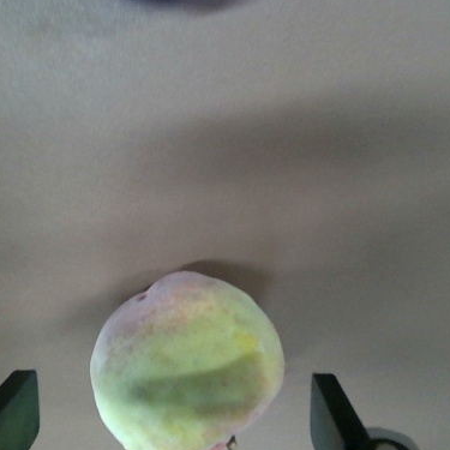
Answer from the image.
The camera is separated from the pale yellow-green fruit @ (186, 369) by 16 cm.
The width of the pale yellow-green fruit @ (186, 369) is 7 cm.
